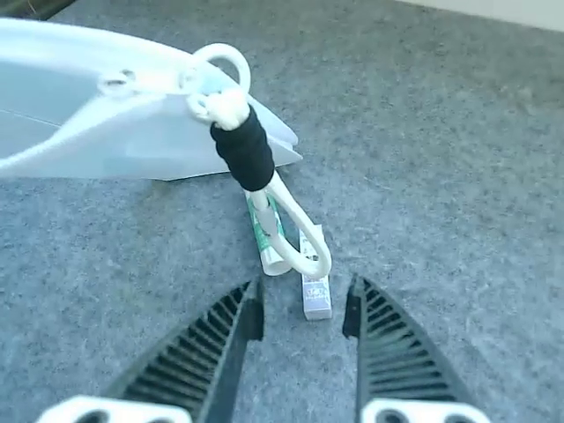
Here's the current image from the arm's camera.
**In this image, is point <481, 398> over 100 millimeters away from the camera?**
Yes.

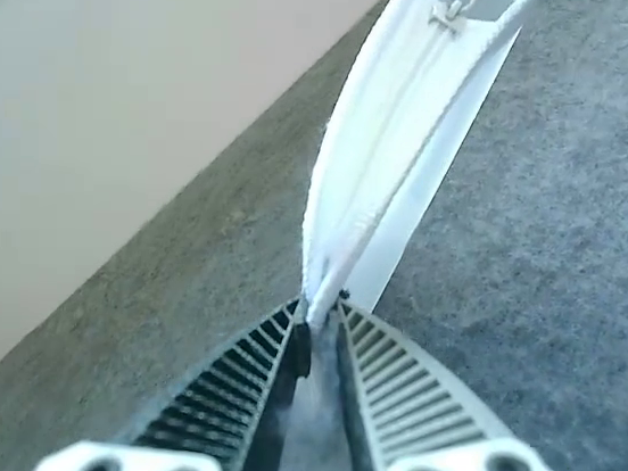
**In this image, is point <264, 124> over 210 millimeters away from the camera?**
Yes.

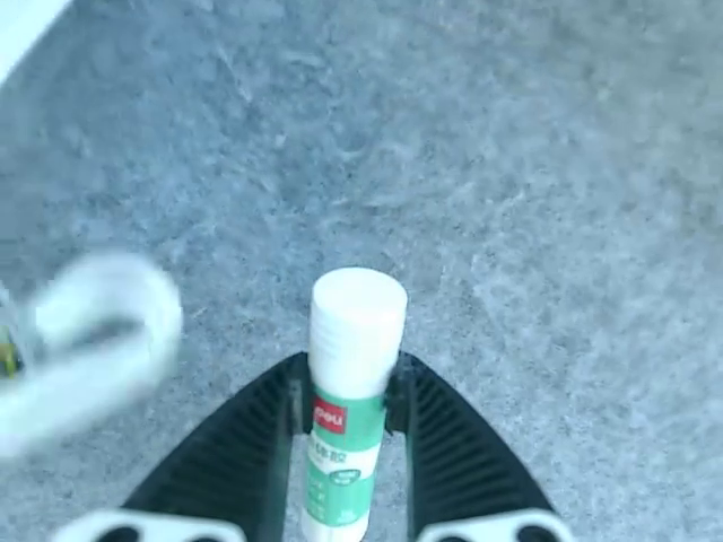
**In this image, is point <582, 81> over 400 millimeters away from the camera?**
No.

